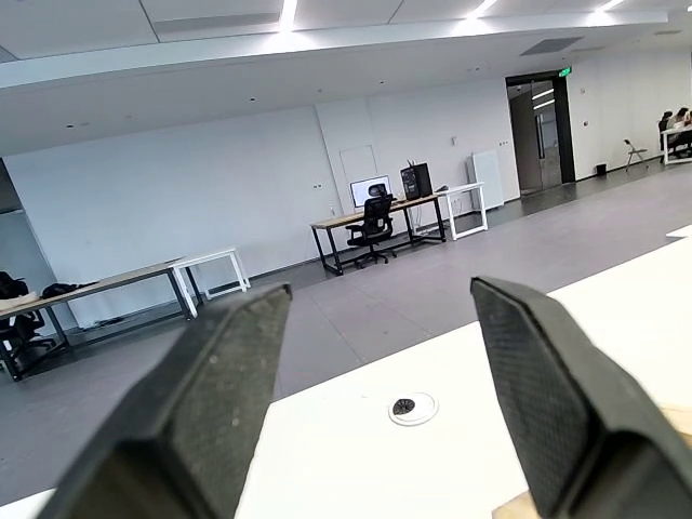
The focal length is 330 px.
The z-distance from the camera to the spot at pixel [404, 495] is 29.0 centimeters.
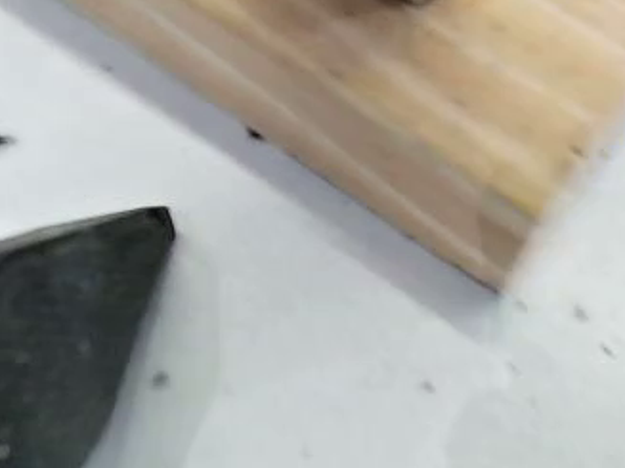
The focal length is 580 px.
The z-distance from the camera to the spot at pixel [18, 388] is 7.2 centimeters.
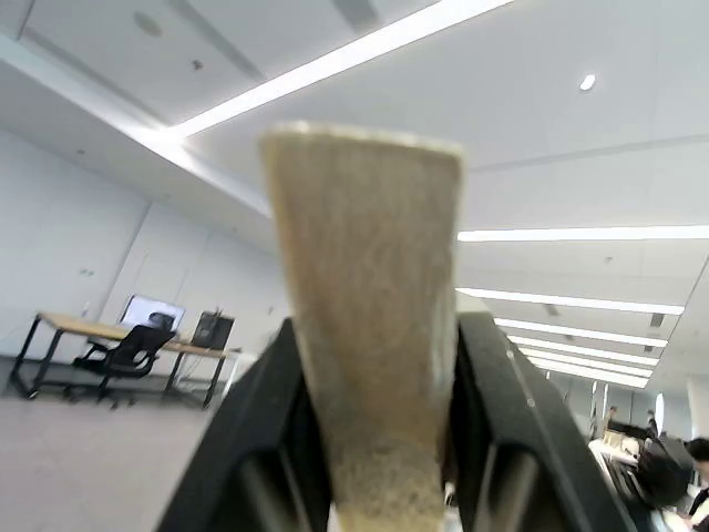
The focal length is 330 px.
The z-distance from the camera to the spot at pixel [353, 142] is 4.9 centimeters.
